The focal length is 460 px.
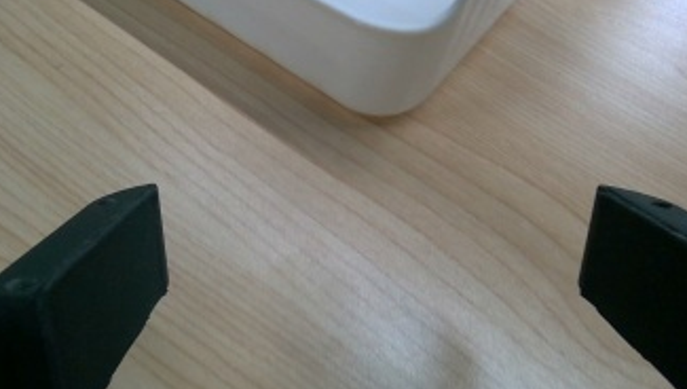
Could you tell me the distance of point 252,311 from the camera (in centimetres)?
13.3

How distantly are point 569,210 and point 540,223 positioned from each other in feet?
0.042

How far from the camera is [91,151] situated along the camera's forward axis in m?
0.156

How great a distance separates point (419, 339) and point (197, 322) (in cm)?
6.3

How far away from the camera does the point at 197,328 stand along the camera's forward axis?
0.425 feet

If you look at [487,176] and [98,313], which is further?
[487,176]

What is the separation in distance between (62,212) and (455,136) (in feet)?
0.448

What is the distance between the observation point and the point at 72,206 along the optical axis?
14.5cm

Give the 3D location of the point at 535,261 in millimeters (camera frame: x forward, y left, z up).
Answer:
(148, -61, -21)

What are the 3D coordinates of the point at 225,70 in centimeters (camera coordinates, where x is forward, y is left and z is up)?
(17.9, 4.7, 4.9)

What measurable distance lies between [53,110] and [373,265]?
12.8 centimetres

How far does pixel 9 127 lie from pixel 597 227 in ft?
0.600

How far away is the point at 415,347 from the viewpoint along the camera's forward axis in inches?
5.19

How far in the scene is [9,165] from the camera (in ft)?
0.493

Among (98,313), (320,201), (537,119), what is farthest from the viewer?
(537,119)

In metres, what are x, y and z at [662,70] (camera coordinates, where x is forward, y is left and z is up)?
(0.197, -0.136, 0.053)

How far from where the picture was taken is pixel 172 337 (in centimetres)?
12.8

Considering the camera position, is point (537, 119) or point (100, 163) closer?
point (100, 163)

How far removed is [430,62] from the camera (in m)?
0.138

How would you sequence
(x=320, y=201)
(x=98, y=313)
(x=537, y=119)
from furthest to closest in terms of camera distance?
(x=537, y=119) > (x=320, y=201) > (x=98, y=313)

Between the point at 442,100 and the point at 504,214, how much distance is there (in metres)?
0.052

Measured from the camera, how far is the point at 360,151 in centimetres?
16.4
